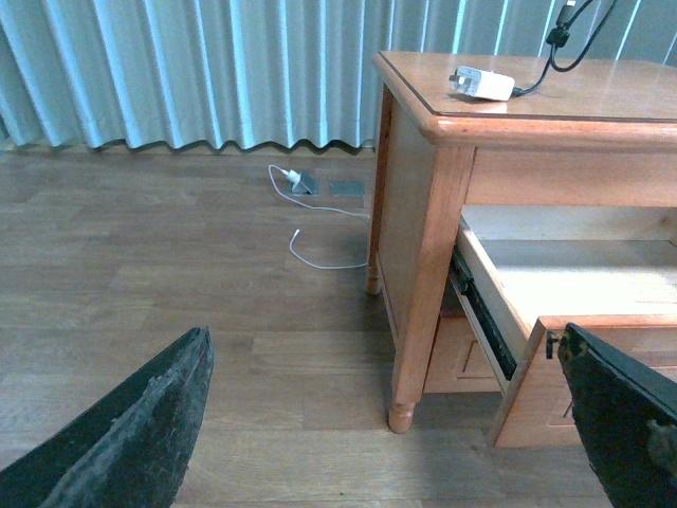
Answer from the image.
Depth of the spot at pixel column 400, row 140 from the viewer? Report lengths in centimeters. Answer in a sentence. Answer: Along the camera's viewing axis, the spot at pixel column 400, row 140 is 59.0 centimeters out.
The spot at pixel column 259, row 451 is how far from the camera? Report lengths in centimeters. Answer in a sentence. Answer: From the lens, the spot at pixel column 259, row 451 is about 64.3 centimeters away.
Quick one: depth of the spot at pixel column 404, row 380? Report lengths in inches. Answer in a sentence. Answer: Relative to the camera, the spot at pixel column 404, row 380 sits at a depth of 23.1 inches.
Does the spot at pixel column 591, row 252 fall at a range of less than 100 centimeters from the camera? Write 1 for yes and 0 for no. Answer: 1
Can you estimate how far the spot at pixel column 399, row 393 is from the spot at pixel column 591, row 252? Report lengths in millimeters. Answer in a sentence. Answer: In the real scene, the spot at pixel column 591, row 252 and the spot at pixel column 399, row 393 are separated by 329 millimeters, point to point.
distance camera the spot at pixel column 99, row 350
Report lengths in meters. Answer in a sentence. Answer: From where the picture was taken, the spot at pixel column 99, row 350 is about 0.813 meters away.
